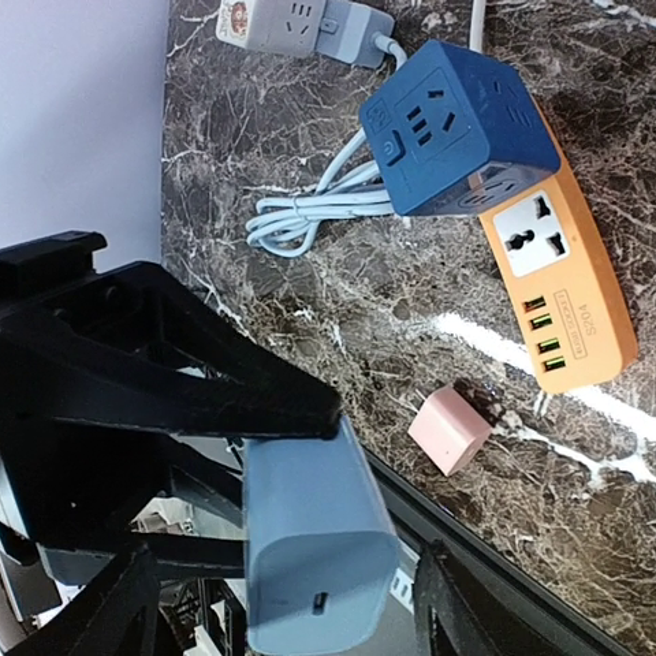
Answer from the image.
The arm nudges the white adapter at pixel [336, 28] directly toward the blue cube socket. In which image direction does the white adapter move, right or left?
right

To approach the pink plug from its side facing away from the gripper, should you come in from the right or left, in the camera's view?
right

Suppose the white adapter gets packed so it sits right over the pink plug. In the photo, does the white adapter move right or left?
right

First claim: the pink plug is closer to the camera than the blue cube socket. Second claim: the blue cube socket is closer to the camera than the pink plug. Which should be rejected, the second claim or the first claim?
the first claim

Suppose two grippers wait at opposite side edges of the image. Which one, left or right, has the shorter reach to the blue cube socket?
right

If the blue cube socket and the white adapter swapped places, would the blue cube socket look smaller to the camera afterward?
yes

